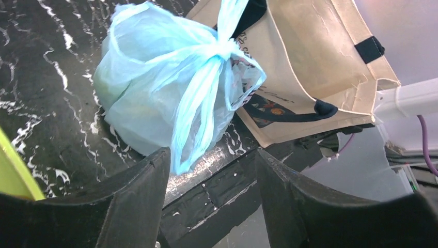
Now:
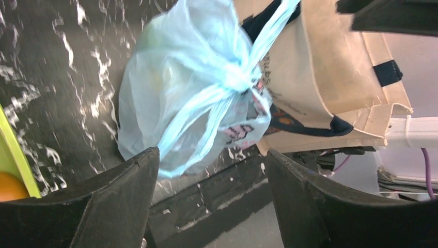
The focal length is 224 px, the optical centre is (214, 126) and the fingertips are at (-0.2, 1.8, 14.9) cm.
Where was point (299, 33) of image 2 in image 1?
[270, 25]
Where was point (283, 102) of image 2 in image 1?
[269, 93]
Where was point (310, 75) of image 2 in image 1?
[287, 64]
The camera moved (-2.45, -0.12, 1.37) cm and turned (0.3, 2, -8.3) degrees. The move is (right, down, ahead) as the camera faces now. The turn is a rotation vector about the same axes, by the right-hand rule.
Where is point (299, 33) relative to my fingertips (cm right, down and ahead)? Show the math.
Same point in image 1: (270, 25)
Lens distortion: small
With the camera's turn undone = (270, 25) rotated by (-0.3, -2, 8.3) degrees = (275, 36)
Disparity in x = 275 - 299 = -24 px
Pixels from centre = 275 - 214 = 61 px
Depth = (focal length * move right - pixels from centre * move ahead) / disparity = (224 * (-2.45) - 61 * 1.37) / (-24) = (-548.8 - 83.57) / (-24) = -632.37 / (-24) = 26.3 cm
Right of the camera = (x - centre x) * depth / focal length = (299 - 214) * 26.3 / 224 = 10.0 cm
Down from the camera = (y - centre y) * depth / focal length = (33 - 126) * 26.3 / 224 = -10.9 cm
Offset = (right, down, depth) - fingertips = (10.0, -10.9, 26.3) - (-0.2, 1.8, 14.9) = (10.2, -12.7, 11.4) cm
Between the fingers? no
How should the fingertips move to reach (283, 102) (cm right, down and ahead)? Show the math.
Same point in image 1: (269, 93)
Lens distortion: small
With the camera's turn undone = (269, 93) rotated by (-0.3, -2, 8.3) degrees = (265, 102)
Disparity in x = 265 - 283 = -18 px
Pixels from centre = 265 - 214 = 51 px
Depth = (focal length * move right - pixels from centre * move ahead) / disparity = (224 * (-2.45) - 51 * 1.37) / (-18) = (-548.8 - 69.87) / (-18) = -618.67 / (-18) = 34.4 cm
Right of the camera = (x - centre x) * depth / focal length = (283 - 214) * 34.4 / 224 = 10.6 cm
Down from the camera = (y - centre y) * depth / focal length = (102 - 126) * 34.4 / 224 = -3.7 cm
Offset = (right, down, depth) - fingertips = (10.6, -3.7, 34.4) - (-0.2, 1.8, 14.9) = (10.8, -5.5, 19.5) cm
Between the fingers? no
